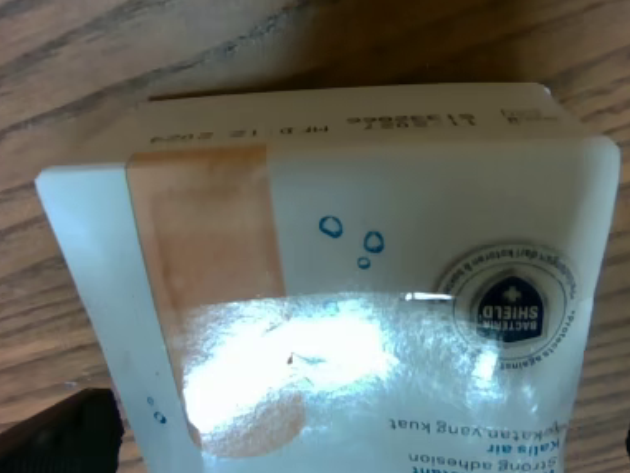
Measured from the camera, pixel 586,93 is 98 millimetres away.
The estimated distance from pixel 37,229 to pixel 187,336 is 56 millimetres.
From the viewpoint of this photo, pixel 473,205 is 70 millimetres away.
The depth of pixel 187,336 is 84 millimetres.
